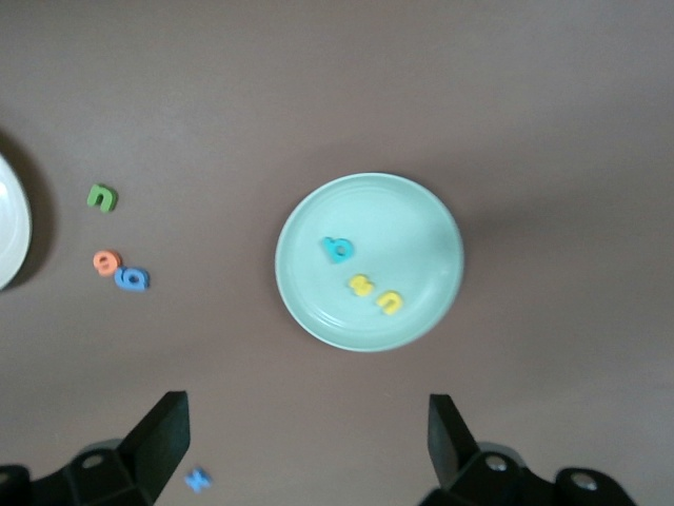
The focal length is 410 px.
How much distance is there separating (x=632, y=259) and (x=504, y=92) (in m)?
0.25

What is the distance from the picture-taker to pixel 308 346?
48.5 cm

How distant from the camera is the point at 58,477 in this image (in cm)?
10.1

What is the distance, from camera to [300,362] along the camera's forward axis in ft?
1.61

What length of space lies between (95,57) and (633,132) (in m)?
0.56

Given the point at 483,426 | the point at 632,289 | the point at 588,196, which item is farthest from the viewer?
the point at 483,426

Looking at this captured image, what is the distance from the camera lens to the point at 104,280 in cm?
45.4

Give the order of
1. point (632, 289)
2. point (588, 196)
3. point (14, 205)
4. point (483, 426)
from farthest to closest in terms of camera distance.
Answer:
point (483, 426) → point (632, 289) → point (588, 196) → point (14, 205)

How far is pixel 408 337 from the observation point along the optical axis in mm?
461

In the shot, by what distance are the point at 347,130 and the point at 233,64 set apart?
12.9cm

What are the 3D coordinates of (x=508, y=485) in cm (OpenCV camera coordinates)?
(4.0, 5.5, 9.6)

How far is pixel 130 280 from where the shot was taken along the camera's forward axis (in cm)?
44.8

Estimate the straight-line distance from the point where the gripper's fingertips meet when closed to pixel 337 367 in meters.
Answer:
0.34

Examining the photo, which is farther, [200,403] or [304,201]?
[200,403]

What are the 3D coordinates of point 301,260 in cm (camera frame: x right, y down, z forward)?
(-4.1, 0.7, 44.6)

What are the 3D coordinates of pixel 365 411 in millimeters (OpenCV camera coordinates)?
(33, 198, 513)

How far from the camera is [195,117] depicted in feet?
1.35

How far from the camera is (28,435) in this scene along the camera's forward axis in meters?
0.50

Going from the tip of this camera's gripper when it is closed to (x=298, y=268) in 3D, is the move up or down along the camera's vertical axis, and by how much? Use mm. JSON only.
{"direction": "up", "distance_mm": 45}

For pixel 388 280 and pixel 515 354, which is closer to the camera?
pixel 388 280

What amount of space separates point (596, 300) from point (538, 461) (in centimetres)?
23.5

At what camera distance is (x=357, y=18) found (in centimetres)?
39.5

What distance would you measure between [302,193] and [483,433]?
388mm

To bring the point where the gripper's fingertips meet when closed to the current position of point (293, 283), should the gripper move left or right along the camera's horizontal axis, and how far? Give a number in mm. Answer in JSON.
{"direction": "left", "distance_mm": 40}

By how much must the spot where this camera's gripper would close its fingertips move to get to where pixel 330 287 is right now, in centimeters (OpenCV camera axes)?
(0.0, -2.3, 29.6)

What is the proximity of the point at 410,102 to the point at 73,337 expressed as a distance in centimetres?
46.1

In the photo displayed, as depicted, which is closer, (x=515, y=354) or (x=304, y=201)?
(x=304, y=201)
